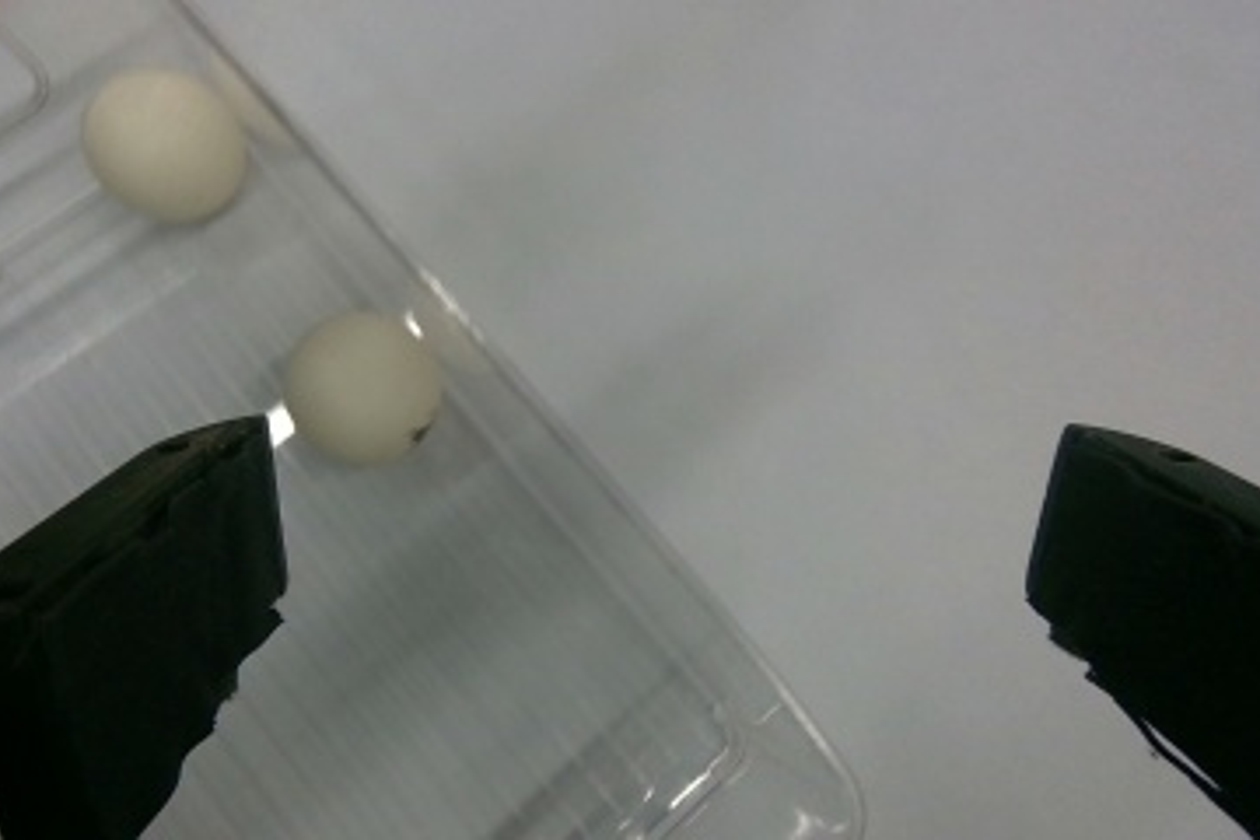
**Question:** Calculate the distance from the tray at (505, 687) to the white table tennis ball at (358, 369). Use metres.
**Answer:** Just about 0.097m.

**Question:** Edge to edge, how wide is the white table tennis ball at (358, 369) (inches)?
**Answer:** It measures about 1.6in.

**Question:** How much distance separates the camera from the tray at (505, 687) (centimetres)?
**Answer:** The tray at (505, 687) sits about 21.1cm away.

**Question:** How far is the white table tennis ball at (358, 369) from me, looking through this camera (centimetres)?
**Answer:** 20.6cm from the camera.

